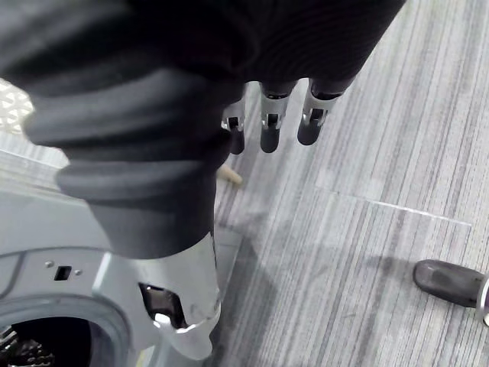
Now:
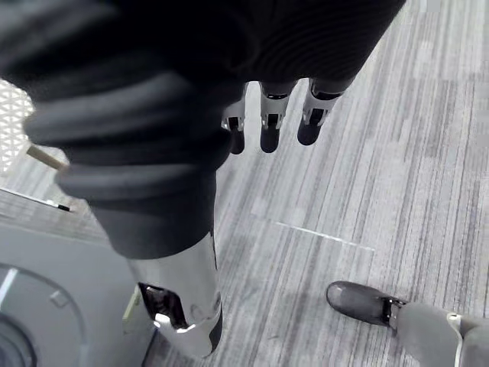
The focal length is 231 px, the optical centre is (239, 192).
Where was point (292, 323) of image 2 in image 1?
[371, 302]
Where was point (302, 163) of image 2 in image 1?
[378, 125]
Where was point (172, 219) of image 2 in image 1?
on the gripper
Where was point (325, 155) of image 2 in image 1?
[407, 115]
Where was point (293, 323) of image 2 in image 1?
[372, 302]
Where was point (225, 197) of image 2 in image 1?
[285, 169]
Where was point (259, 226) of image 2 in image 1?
[326, 200]
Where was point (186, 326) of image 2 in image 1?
on the gripper
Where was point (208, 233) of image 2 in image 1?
on the gripper
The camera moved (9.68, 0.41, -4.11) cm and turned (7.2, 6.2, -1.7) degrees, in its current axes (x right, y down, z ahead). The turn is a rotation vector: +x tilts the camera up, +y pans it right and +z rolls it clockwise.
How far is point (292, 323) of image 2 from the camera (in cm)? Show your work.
In image 1: (371, 302)
Lens distortion: small
Corrected for the turn = (371, 302) rotated by (-7.2, -6.2, 1.7) degrees = (344, 336)
Shift in x = 344 - 292 = 52 px
Pixels from centre = 344 - 239 = 105 px
Depth = (focal length × move right - pixels from centre × move ahead) / shift = (231 × 9.68 - 105 × (-4.11)) / 52 = (2236.08 - (-431.55)) / 52 = 2667.63 / 52 = 51.3 cm
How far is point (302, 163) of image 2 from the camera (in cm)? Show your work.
In image 1: (378, 125)
Lens distortion: small
Corrected for the turn = (378, 125) rotated by (-7.2, -6.2, 1.7) degrees = (344, 162)
Shift in x = 344 - 302 = 42 px
Pixels from centre = 344 - 239 = 105 px
Depth = (focal length × move right - pixels from centre × move ahead) / shift = (231 × 9.68 - 105 × (-4.11)) / 42 = (2236.08 - (-431.55)) / 42 = 2667.63 / 42 = 63.5 cm
